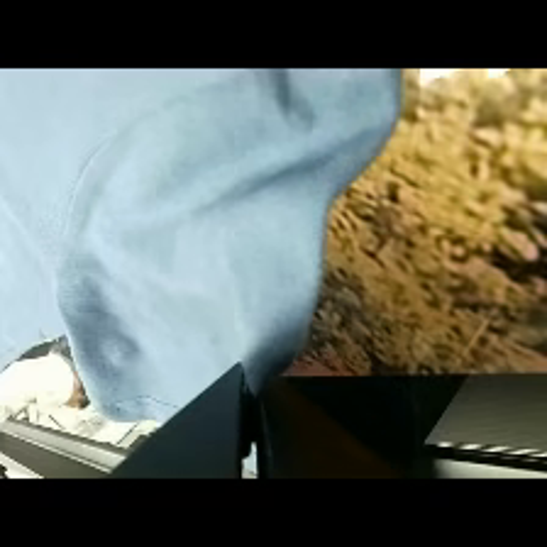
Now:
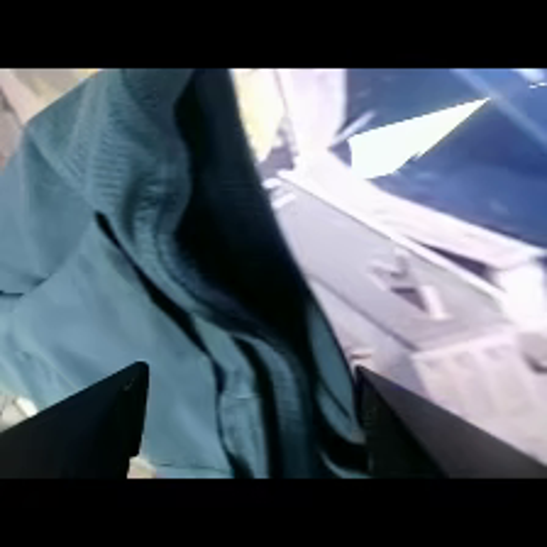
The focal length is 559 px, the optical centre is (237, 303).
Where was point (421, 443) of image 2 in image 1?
on the gripper
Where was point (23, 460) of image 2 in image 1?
on the gripper
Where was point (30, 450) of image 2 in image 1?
on the gripper
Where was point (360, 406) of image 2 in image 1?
on the gripper
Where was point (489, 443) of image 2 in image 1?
on the gripper
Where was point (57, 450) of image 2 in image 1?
on the gripper
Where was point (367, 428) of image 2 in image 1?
on the gripper
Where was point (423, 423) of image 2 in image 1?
on the gripper
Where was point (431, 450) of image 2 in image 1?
on the gripper
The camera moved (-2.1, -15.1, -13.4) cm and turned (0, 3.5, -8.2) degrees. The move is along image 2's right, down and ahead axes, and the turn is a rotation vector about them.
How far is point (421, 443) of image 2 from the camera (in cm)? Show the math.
In image 1: it moves with the camera, so can't triangulate
Estimated depth ~ 11.8 cm
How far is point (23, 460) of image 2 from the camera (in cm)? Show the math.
In image 1: it moves with the camera, so can't triangulate
Estimated depth ~ 10.2 cm
